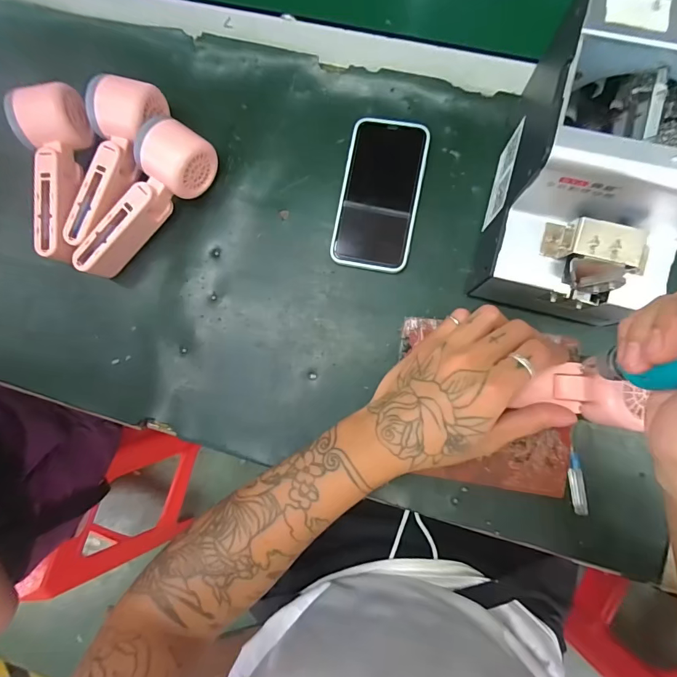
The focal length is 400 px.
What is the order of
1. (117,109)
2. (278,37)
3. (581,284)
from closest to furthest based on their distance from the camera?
(581,284) → (117,109) → (278,37)

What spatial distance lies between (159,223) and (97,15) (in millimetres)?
242

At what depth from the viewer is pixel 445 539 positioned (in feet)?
1.510

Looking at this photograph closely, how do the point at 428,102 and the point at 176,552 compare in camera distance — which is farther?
the point at 428,102

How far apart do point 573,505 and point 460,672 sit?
16.6 cm

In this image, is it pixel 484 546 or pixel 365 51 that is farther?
pixel 484 546

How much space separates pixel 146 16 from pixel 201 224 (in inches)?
9.01

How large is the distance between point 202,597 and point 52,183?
38.4cm

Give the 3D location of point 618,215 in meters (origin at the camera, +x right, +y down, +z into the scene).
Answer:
(0.201, -0.088, 0.286)

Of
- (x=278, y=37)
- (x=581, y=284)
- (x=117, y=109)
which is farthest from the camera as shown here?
(x=278, y=37)

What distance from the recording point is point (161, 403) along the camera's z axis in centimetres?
39.5

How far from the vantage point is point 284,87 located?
40.6 centimetres

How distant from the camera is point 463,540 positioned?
1.491ft

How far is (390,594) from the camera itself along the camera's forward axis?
0.405 meters

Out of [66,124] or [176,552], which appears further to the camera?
[66,124]

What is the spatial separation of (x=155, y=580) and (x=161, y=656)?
0.052m

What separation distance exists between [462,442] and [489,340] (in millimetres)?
74

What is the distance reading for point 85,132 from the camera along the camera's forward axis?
40.0 centimetres

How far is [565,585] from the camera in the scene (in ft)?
1.583

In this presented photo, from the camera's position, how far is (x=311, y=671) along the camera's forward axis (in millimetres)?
307

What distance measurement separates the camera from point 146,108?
37.1cm

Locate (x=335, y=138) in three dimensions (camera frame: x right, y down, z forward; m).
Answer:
(-0.003, -0.199, 0.398)

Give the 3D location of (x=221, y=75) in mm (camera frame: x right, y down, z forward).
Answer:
(-119, -268, 406)
